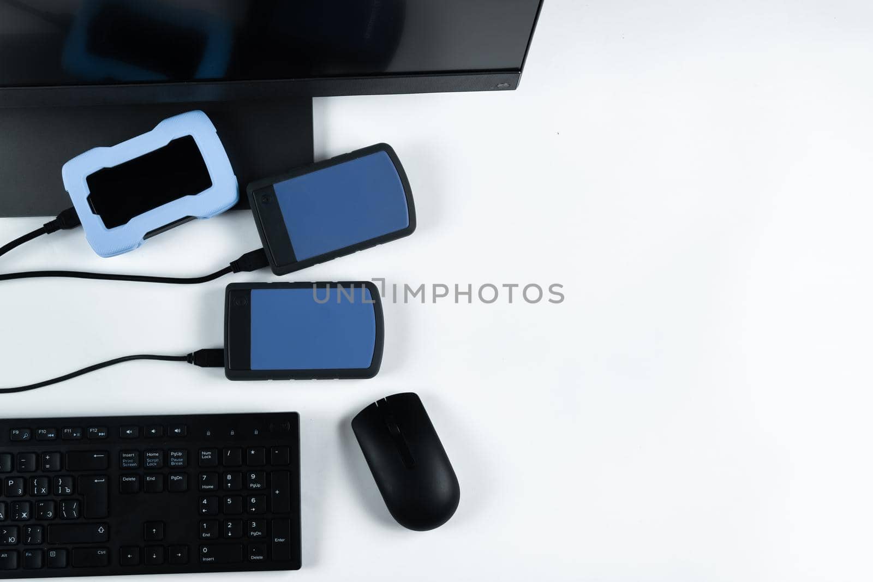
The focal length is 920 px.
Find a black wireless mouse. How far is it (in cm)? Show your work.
Pixel: (408, 462)
Endpoints: (380, 401), (437, 526)
Apparent size = √((437 − 380)² + (526 − 401)²) = 137 px
Real size ≈ 11.1 cm
Distance = focal length × real size / apparent size = 920 × 11.1 / 137 = 74.5 cm
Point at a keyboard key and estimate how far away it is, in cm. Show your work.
Pixel: (78, 533)
Endpoints: (49, 534), (108, 532)
Apparent size = √((108 − 49)² + (534 − 532)²) = 59 px
Real size ≈ 4.7 cm
Distance = focal length × real size / apparent size = 920 × 4.7 / 59 = 73.3 cm
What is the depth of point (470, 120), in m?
0.785
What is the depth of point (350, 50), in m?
0.703
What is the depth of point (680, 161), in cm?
79.0
